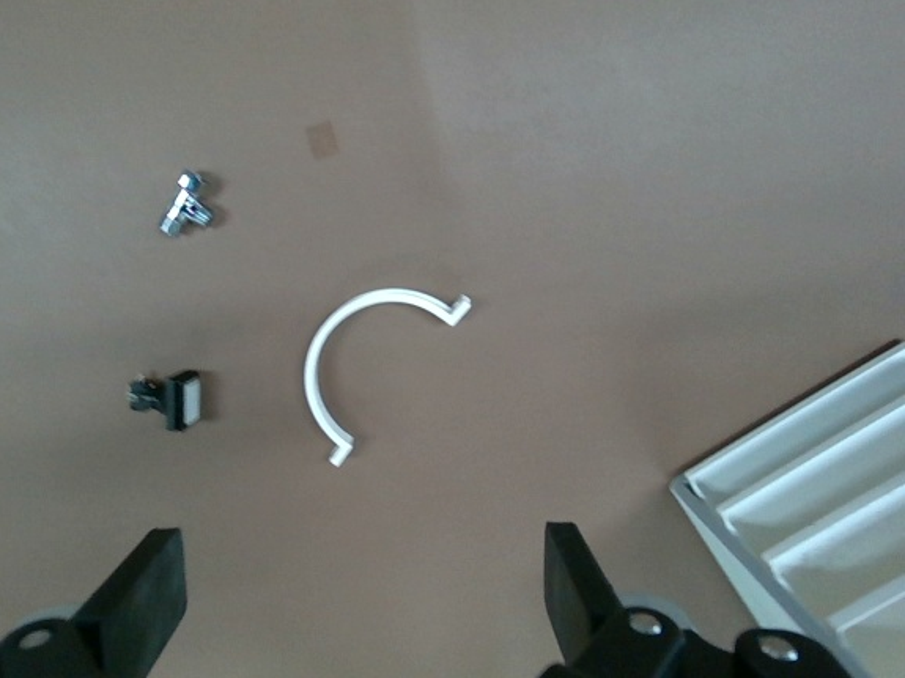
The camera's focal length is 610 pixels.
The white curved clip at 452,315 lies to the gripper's right.
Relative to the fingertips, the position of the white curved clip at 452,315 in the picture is higher.
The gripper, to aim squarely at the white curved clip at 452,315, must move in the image up.
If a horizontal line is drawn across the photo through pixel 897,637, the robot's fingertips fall above it.
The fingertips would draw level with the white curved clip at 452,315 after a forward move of 38.4 centimeters.
